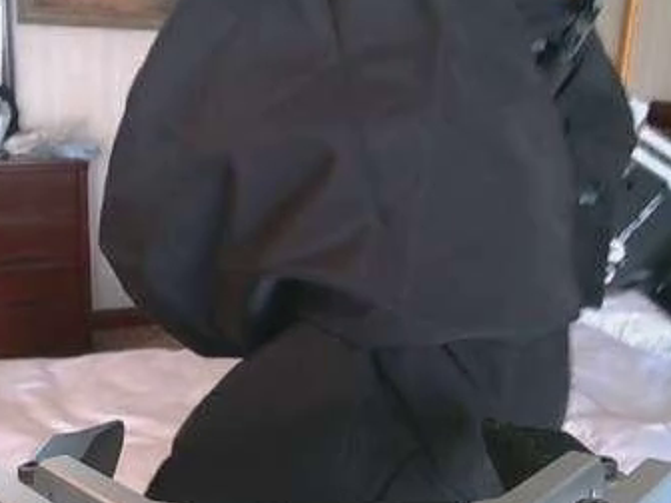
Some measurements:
The camera depth at the point at column 632, row 10 is 2.63 m.
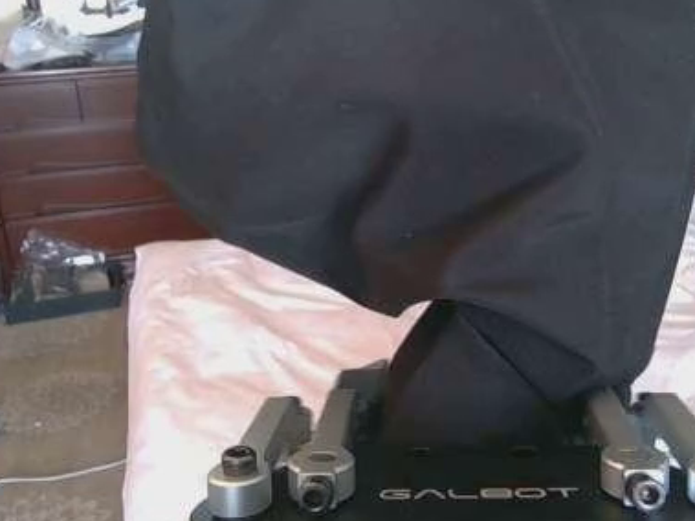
The camera depth at the point at column 44, row 160 is 2.98 m.
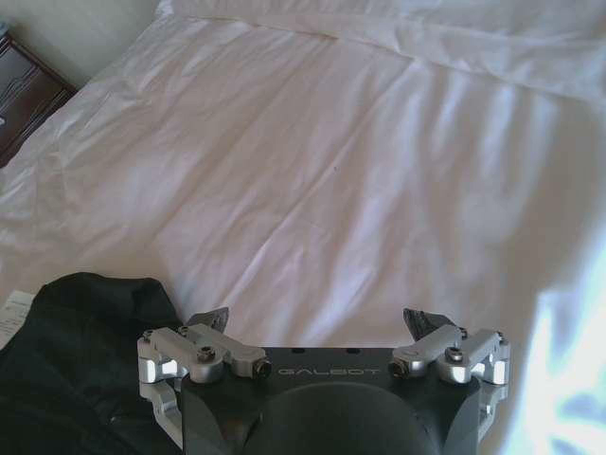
The camera depth at the point at column 360, row 44 is 0.47 m.
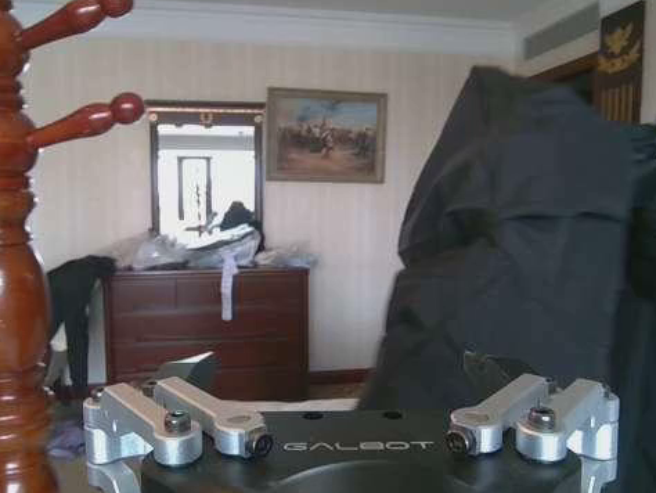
The camera depth at the point at column 364, row 78 is 3.69 m.
